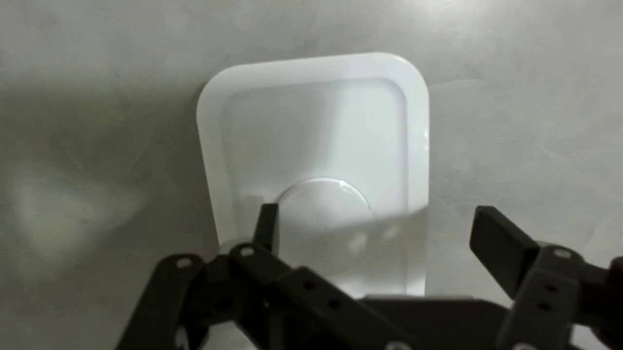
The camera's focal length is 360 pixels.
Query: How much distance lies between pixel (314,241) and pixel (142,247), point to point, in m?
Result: About 0.112 m.
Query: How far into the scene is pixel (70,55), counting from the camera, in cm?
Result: About 18.0 cm.
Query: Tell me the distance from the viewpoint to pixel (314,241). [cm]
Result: About 18.2 cm.
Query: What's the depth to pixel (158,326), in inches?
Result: About 3.3 in.
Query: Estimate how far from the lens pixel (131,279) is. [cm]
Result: About 22.6 cm.
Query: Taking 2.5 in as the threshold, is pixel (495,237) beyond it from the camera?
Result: Yes.
